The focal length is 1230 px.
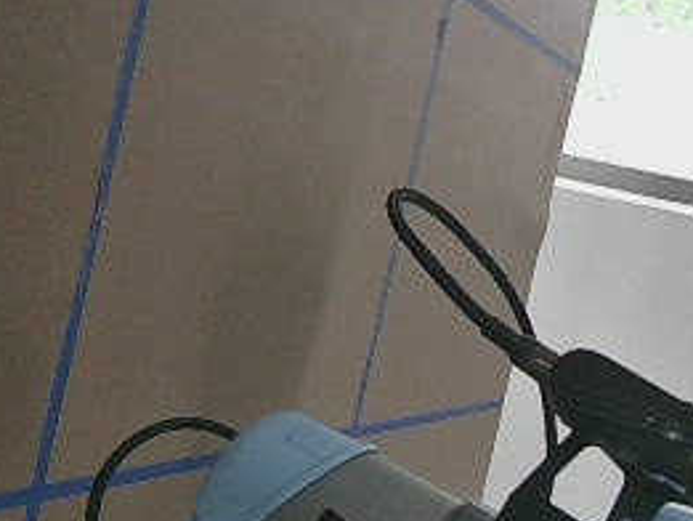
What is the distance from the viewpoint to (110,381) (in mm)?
765

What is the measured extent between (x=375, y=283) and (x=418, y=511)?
538 mm

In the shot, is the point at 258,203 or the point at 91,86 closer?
the point at 91,86

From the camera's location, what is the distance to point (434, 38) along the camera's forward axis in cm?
105.1

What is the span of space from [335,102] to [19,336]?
1.093 ft

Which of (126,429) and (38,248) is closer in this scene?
(38,248)

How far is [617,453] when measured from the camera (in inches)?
15.26

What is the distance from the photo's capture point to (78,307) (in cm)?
72.5

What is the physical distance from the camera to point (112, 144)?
28.26 inches

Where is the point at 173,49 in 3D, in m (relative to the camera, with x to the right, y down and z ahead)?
(-0.098, -0.123, 0.746)

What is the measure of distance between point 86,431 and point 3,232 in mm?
153

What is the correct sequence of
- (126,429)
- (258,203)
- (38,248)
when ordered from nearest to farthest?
(38,248), (126,429), (258,203)

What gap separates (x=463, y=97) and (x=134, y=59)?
0.469 metres

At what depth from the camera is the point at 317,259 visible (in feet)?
3.147

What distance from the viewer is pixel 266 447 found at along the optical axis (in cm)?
55.9

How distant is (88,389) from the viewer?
2.458 ft

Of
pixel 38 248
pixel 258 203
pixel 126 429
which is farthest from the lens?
pixel 258 203

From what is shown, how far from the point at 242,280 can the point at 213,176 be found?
0.092m

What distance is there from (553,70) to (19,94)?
781mm

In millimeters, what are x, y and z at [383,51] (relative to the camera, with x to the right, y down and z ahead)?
(30, -163, 977)

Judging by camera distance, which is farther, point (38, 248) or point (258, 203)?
point (258, 203)

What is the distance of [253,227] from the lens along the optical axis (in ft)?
2.859

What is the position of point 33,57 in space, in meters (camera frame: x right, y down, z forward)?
(-0.154, -0.101, 0.651)
